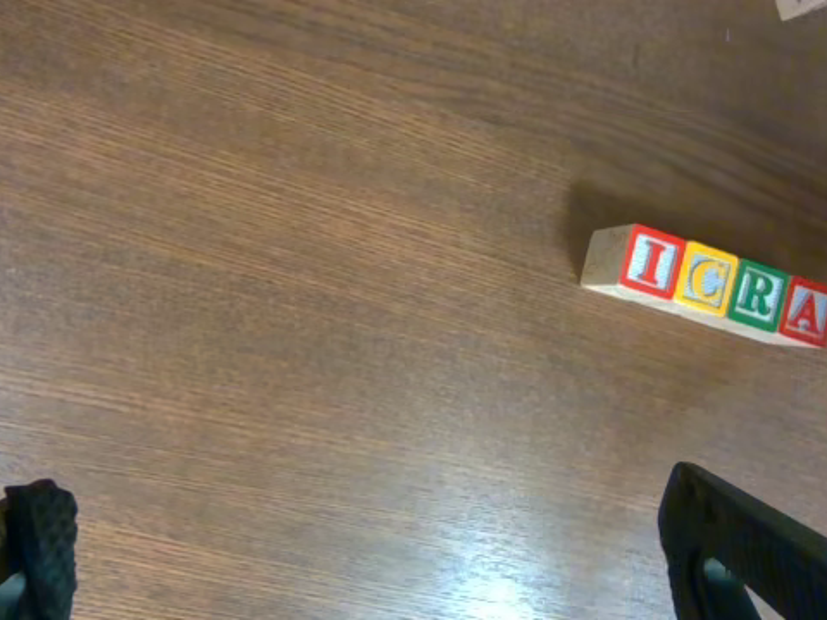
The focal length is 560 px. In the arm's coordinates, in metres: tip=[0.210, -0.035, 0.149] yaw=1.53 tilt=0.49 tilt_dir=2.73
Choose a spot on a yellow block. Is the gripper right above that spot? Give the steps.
Yellow block: pixel (707, 272)
Where the gripper would land: (280, 383)
Offset right in the picture ≈ 0.196 m
Offset up in the picture ≈ 0.053 m
Picture right, in the arm's axes = (cos(yaw), sin(yaw)) = (cos(1.53), sin(1.53)) = (0.041, 0.999)
Picture up, in the arm's axes = (-sin(yaw), cos(yaw)) = (-0.999, 0.041)
Move = offset right × picture right + offset up × picture up = 0.196 × (0.041, 0.999) + 0.053 × (-0.999, 0.041) = (-0.045, 0.198) m
Target = tip + move = (0.210, -0.035) + (-0.045, 0.198) = (0.165, 0.163) m
Length of the move = √((-0.045)² + 0.198²) = 0.203 m
Lined up (within 0.02 m)? 0.203 ≥ 0.02, so no
